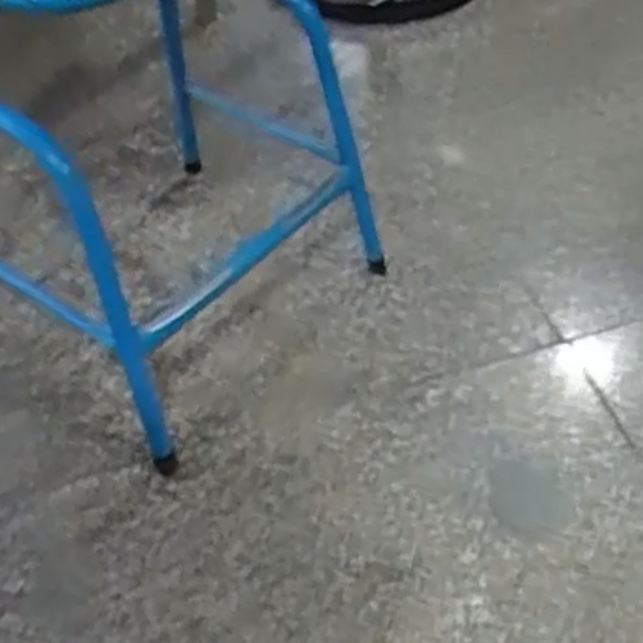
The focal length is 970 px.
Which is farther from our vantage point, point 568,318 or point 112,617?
point 568,318

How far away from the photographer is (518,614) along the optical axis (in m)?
0.912

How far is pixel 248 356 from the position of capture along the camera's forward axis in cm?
115.8

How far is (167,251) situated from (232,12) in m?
0.603

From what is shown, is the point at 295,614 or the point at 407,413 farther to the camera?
the point at 407,413

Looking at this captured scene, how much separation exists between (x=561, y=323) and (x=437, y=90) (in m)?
0.508

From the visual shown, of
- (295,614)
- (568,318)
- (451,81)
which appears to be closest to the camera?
(295,614)

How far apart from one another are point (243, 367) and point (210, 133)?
474mm

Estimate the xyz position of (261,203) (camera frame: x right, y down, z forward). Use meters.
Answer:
(-0.084, -0.167, 1.378)

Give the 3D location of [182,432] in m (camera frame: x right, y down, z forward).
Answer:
(-0.153, 0.123, 1.069)

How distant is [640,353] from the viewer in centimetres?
112.6

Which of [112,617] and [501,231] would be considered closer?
[112,617]

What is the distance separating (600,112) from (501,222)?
0.285 m

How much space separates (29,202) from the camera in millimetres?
1345

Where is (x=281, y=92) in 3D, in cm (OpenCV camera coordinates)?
(-6.6, -38.4, 162.7)

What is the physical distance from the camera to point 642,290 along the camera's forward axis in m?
1.194

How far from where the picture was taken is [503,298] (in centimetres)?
116.9

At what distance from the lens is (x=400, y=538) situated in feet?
3.188

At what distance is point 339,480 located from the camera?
102.1cm

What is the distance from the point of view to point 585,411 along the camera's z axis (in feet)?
3.557

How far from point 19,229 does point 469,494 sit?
28.64 inches

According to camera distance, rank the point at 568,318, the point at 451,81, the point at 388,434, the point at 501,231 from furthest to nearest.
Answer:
the point at 451,81, the point at 501,231, the point at 568,318, the point at 388,434

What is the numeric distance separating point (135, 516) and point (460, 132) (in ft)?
2.576
